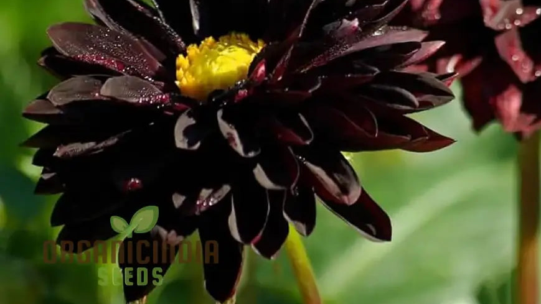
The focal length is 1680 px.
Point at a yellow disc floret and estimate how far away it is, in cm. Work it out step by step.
Position in the image: (215, 64)
Edges: (177, 84), (261, 40)
Apparent span = √((261 − 177)² + (84 − 40)²) = 95 px
Real span ≈ 2.1 cm
Depth = focal length × real span ÷ apparent span = 1680 × 2.1 ÷ 95 = 37.1 cm
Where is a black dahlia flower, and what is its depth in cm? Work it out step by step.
Position in the image: (230, 105)
Edges: (33, 161), (438, 46)
Apparent span = √((438 − 33)² + (161 − 46)²) = 421 px
Real span ≈ 9.1 cm
Depth = focal length × real span ÷ apparent span = 1680 × 9.1 ÷ 421 = 36.3 cm
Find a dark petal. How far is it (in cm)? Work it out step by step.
Position in the image: (365, 44)
Edges: (301, 68), (424, 33)
Apparent span = √((424 − 301)² + (68 − 33)²) = 128 px
Real span ≈ 2.8 cm
Depth = focal length × real span ÷ apparent span = 1680 × 2.8 ÷ 128 = 36.8 cm
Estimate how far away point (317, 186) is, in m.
0.357
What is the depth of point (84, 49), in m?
0.374
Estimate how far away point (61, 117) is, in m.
0.359
